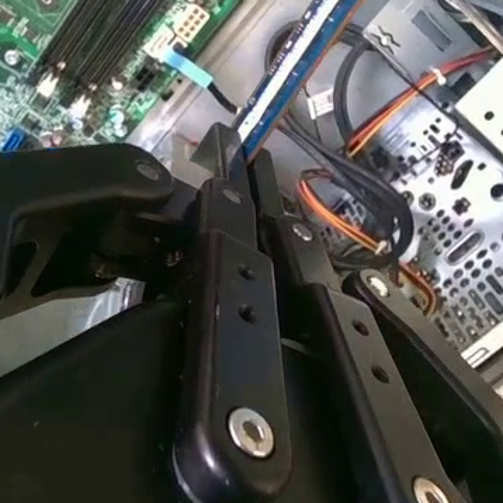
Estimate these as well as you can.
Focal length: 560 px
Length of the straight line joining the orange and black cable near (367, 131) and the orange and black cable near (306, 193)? Approx. 5.4 centimeters
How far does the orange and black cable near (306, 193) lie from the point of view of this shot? Approx. 33.4 centimeters
